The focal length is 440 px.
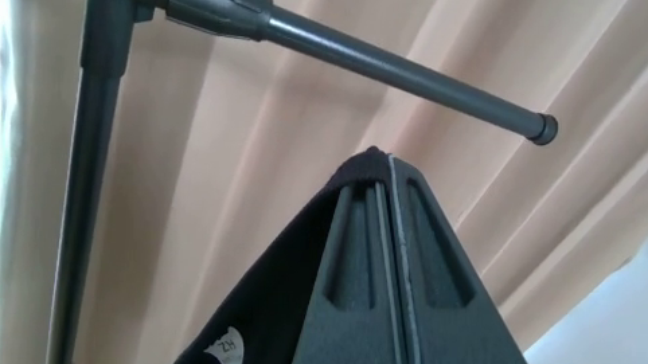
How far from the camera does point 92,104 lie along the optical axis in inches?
9.43

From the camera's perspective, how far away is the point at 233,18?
0.219m

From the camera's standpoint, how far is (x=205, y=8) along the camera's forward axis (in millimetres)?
213

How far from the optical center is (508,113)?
0.293 m
